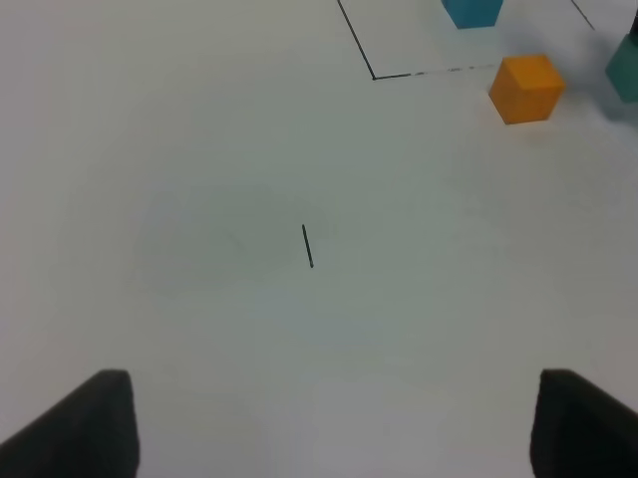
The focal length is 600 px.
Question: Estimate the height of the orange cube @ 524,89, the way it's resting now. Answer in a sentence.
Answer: In this pose, the height of the orange cube @ 524,89 is 37 mm.

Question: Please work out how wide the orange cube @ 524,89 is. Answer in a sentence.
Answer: The span of the orange cube @ 524,89 from edge to edge is 63 mm.

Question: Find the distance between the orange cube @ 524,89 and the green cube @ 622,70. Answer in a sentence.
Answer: Going straight from the orange cube @ 524,89 to the green cube @ 622,70 covers 73 mm.

